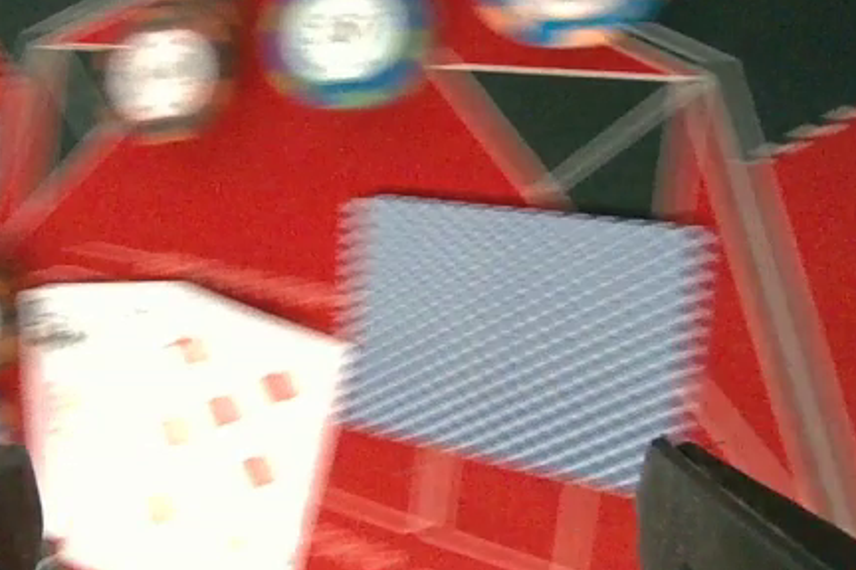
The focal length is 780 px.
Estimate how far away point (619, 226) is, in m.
0.18
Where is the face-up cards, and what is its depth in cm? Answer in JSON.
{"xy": [179, 460], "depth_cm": 23.8}
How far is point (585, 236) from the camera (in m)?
0.18
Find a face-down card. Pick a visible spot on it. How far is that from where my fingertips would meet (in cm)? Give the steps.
Where the fingertips would meet: at (335, 490), depth ≈ 9.5 cm
Face-down card: at (526, 331), depth ≈ 18.9 cm
Ahead = object depth − fingertip depth = 18.9 − 9.5 = 9.4 cm
Right of the fingertips ≈ 4.8 cm
Down from the fingertips ≈ -0.5 cm
Distance = √(ahead² + right² + down²) = √(9.4² + 4.8² + (-0.5)²) = 10.6 cm
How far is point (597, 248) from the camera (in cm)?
18.1
